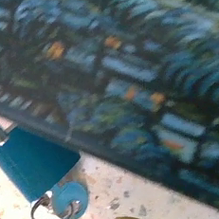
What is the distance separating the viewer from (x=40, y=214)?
139 mm

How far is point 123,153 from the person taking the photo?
6.2cm

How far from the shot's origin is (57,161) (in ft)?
0.418

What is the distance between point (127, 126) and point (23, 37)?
0.024 meters

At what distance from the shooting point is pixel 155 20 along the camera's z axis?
0.062m

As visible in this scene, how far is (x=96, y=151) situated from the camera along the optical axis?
63mm

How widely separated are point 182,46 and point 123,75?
0.010m

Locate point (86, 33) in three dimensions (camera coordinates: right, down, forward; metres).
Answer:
(-0.004, -0.013, 0.064)

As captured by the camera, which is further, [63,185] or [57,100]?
[63,185]

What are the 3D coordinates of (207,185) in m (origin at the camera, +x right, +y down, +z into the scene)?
(0.015, 0.012, 0.060)

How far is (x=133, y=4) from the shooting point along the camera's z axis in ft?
0.206

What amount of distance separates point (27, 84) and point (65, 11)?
1.5 centimetres

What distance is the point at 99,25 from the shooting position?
63mm

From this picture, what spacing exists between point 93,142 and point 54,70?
1.4 cm

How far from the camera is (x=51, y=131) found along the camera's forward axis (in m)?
0.064

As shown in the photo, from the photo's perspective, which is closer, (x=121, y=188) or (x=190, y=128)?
(x=190, y=128)
